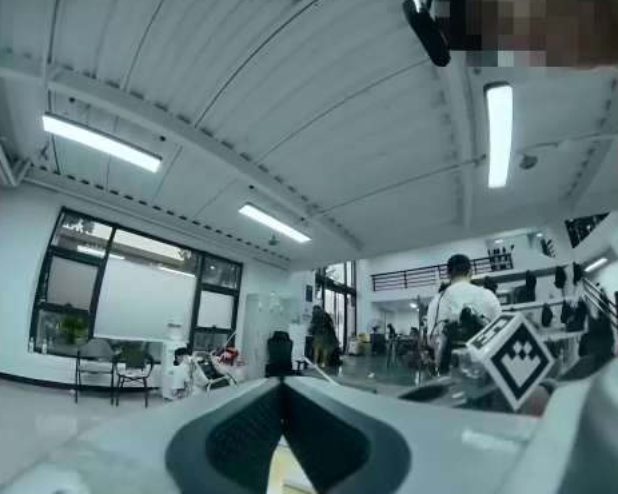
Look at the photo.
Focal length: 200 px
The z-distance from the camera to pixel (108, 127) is 4.0ft.
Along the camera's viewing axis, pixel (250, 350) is 10.2ft out.
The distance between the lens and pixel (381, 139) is 5.8ft.
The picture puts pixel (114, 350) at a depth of 6.1ft.
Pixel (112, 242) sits 7.3ft from the camera.
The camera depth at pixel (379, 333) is 19.2ft.
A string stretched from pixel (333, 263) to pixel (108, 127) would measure 13.2ft.
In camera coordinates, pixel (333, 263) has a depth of 13.5ft.
